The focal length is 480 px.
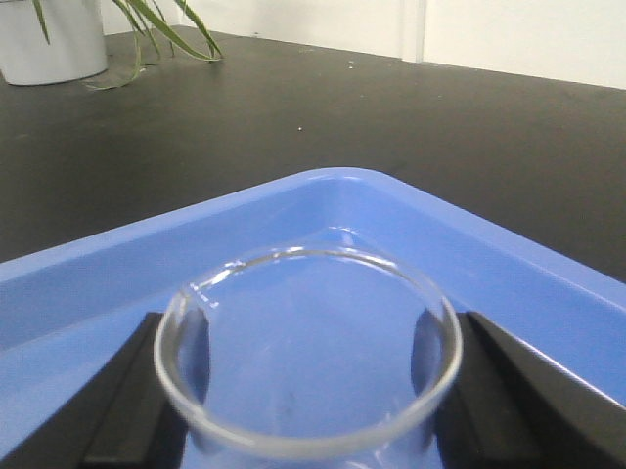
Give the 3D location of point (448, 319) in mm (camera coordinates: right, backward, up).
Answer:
(28, -101, -21)

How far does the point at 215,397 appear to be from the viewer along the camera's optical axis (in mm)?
117

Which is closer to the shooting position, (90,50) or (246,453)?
(246,453)

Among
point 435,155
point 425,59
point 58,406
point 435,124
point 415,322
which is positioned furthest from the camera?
point 425,59

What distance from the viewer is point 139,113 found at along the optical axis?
1.703 feet

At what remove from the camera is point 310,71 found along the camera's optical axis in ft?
2.190

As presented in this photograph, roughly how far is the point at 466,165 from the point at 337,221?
0.469 ft

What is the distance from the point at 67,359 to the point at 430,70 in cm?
56.7

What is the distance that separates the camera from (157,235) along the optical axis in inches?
8.70

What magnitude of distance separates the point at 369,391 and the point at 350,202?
0.356 feet

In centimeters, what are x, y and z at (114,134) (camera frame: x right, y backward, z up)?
(-18.7, -46.2, 8.1)

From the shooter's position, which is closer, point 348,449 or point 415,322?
point 348,449

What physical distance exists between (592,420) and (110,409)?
0.072m

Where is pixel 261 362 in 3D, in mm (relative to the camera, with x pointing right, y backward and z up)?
(-16, -151, -44)

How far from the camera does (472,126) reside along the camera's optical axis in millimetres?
436

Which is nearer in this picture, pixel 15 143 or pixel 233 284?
pixel 233 284

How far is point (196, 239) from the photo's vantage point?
0.756 ft

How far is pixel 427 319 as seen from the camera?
4.16 inches

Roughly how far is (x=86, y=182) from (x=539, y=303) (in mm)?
315

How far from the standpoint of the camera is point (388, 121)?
0.462 meters

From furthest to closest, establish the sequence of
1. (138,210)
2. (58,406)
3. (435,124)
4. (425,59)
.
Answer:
(425,59) → (435,124) → (138,210) → (58,406)

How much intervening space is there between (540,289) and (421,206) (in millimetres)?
69

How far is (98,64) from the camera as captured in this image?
2.312 ft
